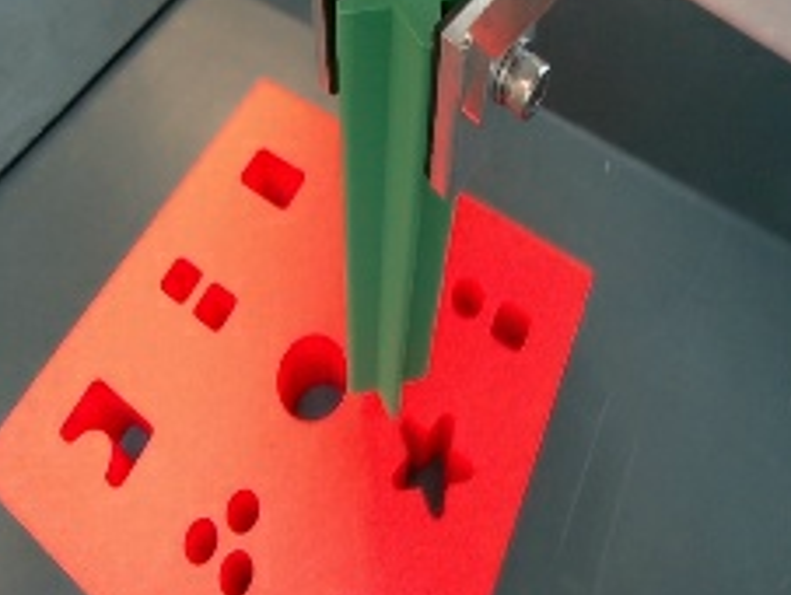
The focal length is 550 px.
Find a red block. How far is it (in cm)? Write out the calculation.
Location: (194, 456)
Edge pixels: (94, 300), (506, 547)
Size in the image = sqrt((506 - 94)^2 + (547 - 300)^2) = 480 px
Actual size: about 22.7 cm
Depth = focal length * actual size / size in the image = 550 * 22.7 / 480 = 26.0 cm
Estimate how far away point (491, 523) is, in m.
0.243
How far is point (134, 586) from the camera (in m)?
0.232
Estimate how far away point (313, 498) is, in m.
0.247
